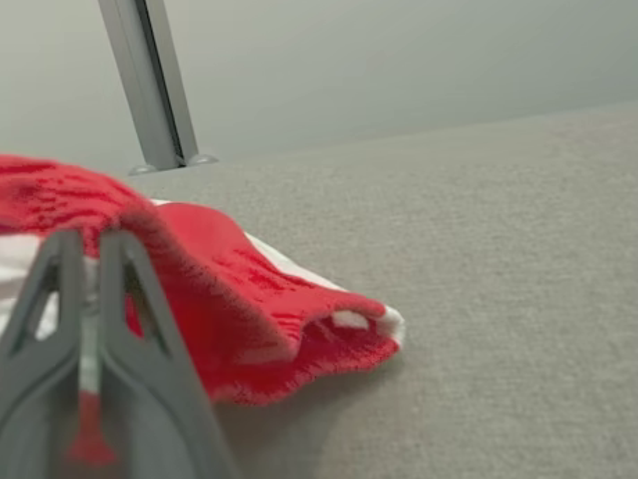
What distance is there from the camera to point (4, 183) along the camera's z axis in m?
0.105

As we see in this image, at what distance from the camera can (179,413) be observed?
6.9cm

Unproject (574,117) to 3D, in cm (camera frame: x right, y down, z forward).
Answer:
(14.2, -7.2, 45.3)

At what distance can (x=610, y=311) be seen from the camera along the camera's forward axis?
28.9 centimetres

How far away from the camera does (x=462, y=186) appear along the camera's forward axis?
1.250ft

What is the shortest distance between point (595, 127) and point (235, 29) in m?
0.366

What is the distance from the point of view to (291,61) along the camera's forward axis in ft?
2.304

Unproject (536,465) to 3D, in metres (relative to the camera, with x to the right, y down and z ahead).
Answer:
(0.062, 0.068, 0.234)

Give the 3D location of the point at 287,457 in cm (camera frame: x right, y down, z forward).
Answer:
(-1.1, 7.3, 23.8)

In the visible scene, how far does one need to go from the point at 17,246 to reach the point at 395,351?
7.54 inches

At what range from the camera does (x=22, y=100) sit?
703mm

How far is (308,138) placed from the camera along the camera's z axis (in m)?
0.748

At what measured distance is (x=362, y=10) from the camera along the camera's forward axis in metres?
0.679

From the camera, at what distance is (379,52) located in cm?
70.3
